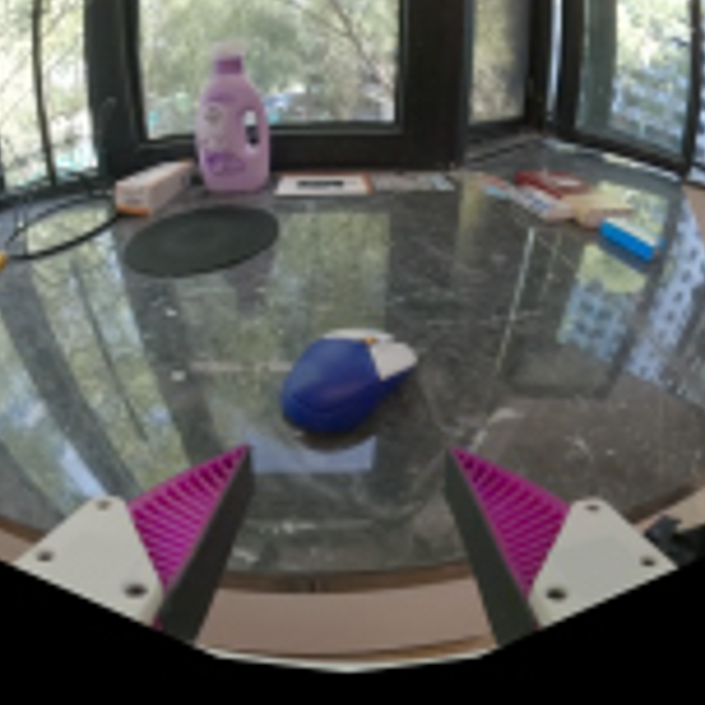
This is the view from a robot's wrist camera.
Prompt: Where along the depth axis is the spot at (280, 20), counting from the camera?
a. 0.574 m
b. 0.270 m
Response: a

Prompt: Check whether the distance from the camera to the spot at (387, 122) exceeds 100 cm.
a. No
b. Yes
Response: a

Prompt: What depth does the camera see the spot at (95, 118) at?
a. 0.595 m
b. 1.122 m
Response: a

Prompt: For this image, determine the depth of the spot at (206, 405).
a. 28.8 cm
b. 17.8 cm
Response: a

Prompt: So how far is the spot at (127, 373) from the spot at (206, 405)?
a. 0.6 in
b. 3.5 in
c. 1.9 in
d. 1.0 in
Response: b

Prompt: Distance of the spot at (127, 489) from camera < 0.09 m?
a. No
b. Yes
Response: a

